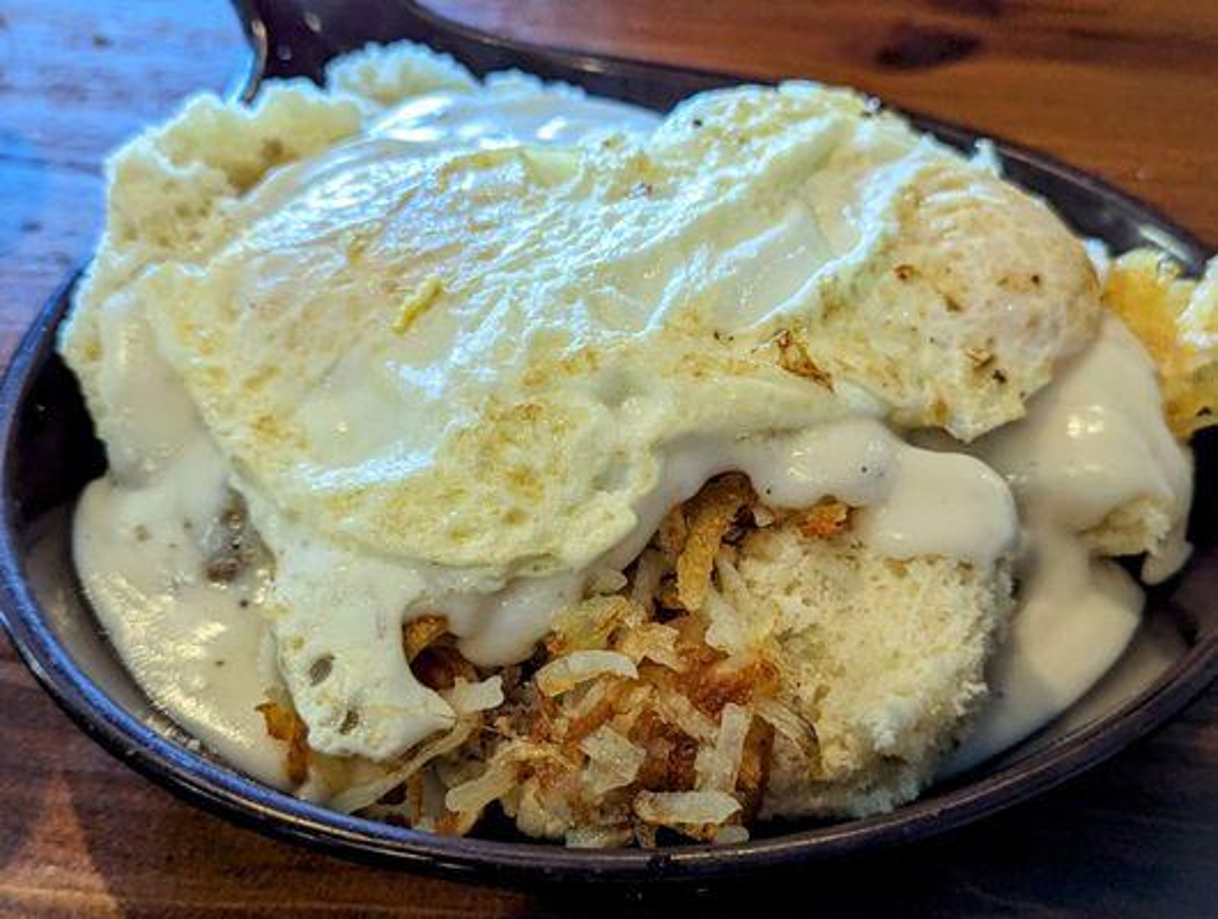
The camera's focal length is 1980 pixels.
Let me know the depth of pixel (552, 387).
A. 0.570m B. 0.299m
B
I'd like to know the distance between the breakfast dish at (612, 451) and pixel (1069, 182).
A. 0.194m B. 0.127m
B
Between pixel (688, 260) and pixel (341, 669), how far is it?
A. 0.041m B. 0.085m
B
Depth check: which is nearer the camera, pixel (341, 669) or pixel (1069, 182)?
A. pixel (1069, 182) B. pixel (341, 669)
B
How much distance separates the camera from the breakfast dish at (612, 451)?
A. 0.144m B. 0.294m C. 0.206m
B
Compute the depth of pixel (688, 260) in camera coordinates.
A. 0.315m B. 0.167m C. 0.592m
A
